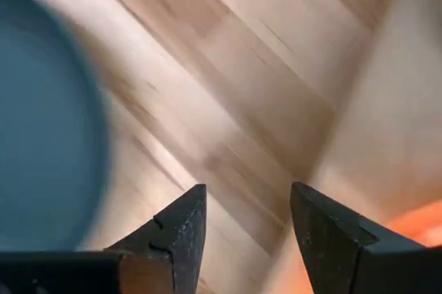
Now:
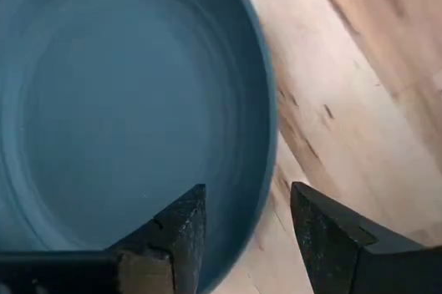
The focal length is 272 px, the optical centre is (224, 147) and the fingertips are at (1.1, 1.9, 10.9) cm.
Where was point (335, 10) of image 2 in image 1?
[129, 13]
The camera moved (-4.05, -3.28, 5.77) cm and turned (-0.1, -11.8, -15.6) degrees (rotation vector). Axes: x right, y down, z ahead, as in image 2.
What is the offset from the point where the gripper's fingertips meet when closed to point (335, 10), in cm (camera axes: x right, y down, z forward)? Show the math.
Match in image 1: (129, 13)
Lens distortion: small
With the camera's turn undone = (129, 13) rotated by (0.1, 11.8, 15.6) degrees = (225, 5)
Disparity in x = 225 - 335 = -110 px
Pixels from centre = 225 - 224 = 1 px
Depth = (focal length * move right - pixels from centre * move ahead) / disparity = (272 * (-4.05) - 1 * 5.77) / (-110) = (-1101.6 - 5.77) / (-110) = -1107.37 / (-110) = 10.1 cm
Right of the camera = (x - centre x) * depth / focal length = (335 - 224) * 10.1 / 272 = 4.1 cm
Down from the camera = (y - centre y) * depth / focal length = (10 - 147) * 10.1 / 272 = -5.1 cm
Offset = (right, down, depth) - fingertips = (4.1, -5.1, 10.1) - (1.1, 1.9, 10.9) = (3.0, -7.0, -0.8) cm
Would closing now pinch that exact spot? no
